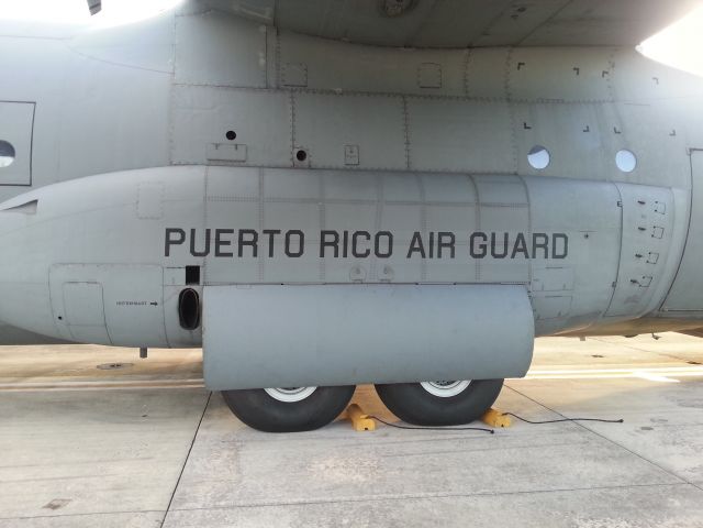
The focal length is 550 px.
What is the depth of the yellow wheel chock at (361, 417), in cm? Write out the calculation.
Opposite edges: (348, 407), (374, 430)
Real span ≈ 35.5 cm
Apparent span = sqrt((374 - 348)^2 + (430 - 407)^2) = 35 px
Depth = focal length * real span / apparent span = 550 * 35.5 / 35 = 557.9 cm
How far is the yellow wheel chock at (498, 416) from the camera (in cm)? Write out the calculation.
Opposite edges: (484, 414), (510, 424)
Real span ≈ 29.5 cm
Apparent span = sqrt((510 - 484)^2 + (424 - 414)^2) = 28 px
Depth = focal length * real span / apparent span = 550 * 29.5 / 28 = 579.5 cm
